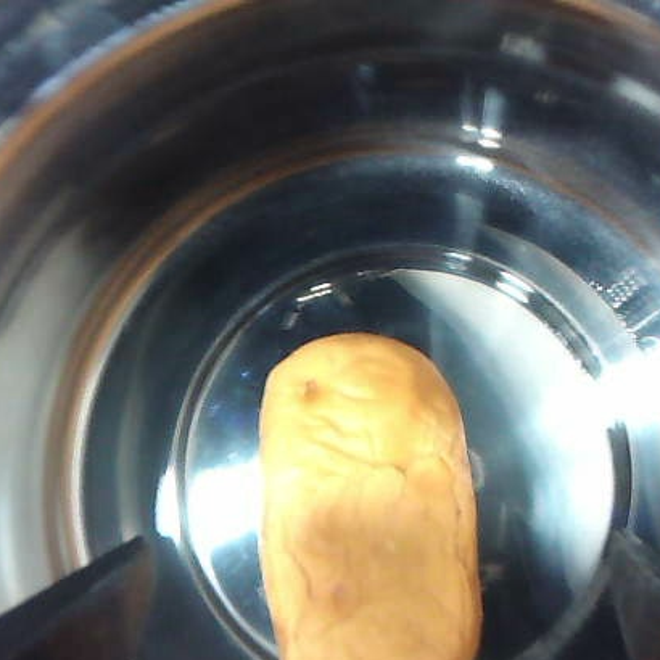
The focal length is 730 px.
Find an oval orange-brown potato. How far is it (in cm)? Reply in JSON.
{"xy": [369, 528], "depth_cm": 15.0}
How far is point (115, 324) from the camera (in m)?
0.20
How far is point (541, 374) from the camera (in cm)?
21.6
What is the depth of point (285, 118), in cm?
17.2
